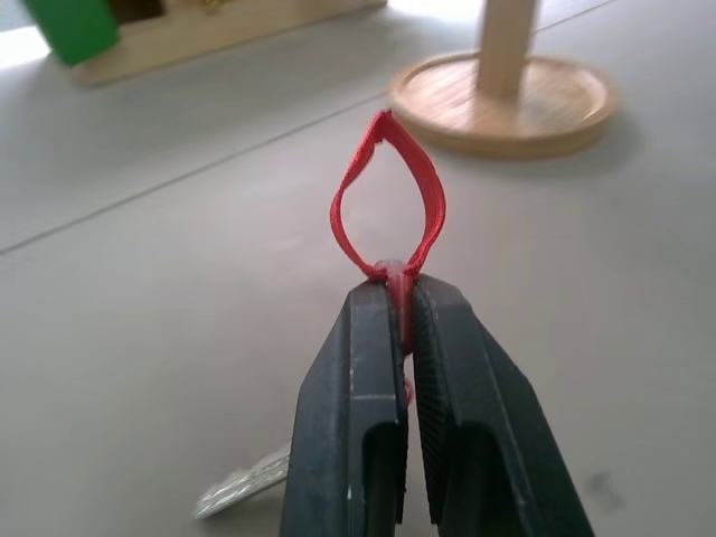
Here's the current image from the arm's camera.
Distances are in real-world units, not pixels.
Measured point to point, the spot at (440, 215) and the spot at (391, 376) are 5.0 centimeters apart.
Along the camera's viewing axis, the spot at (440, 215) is 10.4 centimeters out.
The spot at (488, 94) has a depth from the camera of 28.0 centimeters.
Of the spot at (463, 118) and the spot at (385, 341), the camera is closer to the spot at (385, 341).
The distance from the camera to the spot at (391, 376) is 6.5 centimeters.
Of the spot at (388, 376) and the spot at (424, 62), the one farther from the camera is the spot at (424, 62).
